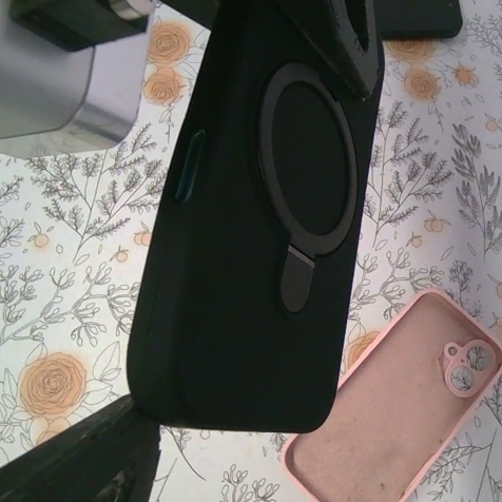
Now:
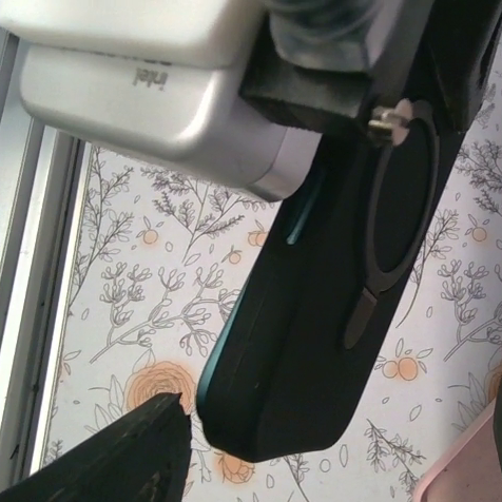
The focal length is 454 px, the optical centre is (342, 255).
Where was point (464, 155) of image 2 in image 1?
hidden
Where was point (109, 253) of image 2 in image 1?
[0, 257]
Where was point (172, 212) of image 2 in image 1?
[62, 217]
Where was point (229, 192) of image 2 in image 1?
[116, 197]
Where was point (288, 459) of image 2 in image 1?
[172, 430]
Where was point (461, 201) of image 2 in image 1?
hidden
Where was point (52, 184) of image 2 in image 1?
out of view
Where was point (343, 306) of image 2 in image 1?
moved
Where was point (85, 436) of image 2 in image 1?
out of view
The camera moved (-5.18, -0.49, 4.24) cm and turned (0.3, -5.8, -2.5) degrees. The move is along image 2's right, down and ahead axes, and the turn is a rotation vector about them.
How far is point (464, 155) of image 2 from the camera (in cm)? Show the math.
In image 1: hidden, so can't triangulate
Depth by eye ≈ 29.5 cm
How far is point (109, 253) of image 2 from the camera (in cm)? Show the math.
In image 1: (0, 257)
Lens distortion: too large to triangulate
Depth by eye ≈ 27.7 cm
